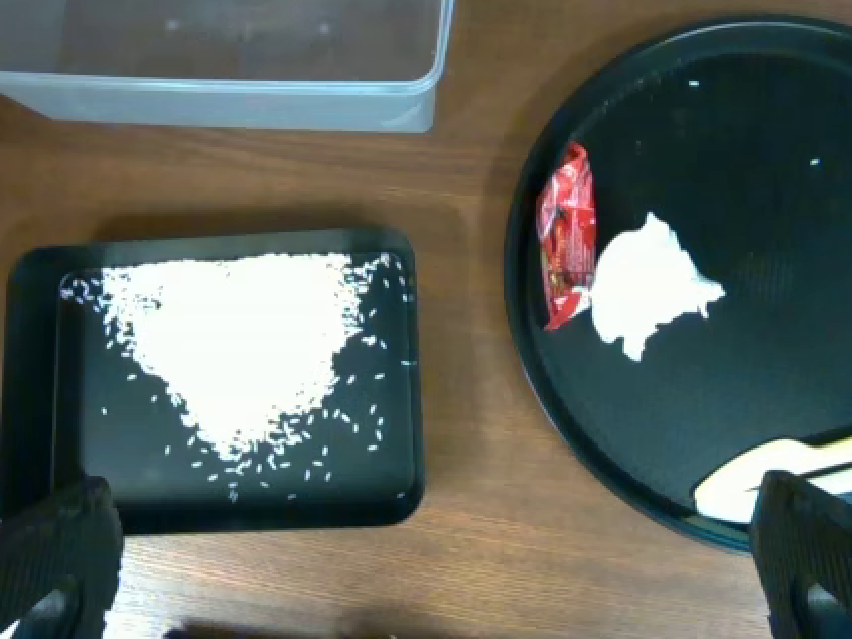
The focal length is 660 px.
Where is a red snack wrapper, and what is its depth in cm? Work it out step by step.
Position in the image: (566, 202)
Opposite edges: (565, 160), (565, 321)
Apparent span = 321 − 160 = 161 px
Actual span ≈ 10.3 cm
Distance = focal length × actual span / apparent span = 660 × 10.3 / 161 = 42.2 cm
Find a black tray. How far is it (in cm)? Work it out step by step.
Position in the image: (83, 424)
Opposite edges: (2, 391), (417, 374)
Apparent span = √((417 − 2)² + (391 − 374)²) = 415 px
Actual span ≈ 26.7 cm
Distance = focal length × actual span / apparent span = 660 × 26.7 / 415 = 42.5 cm
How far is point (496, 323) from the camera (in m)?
0.448
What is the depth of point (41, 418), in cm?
43.6
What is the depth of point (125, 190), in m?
0.474
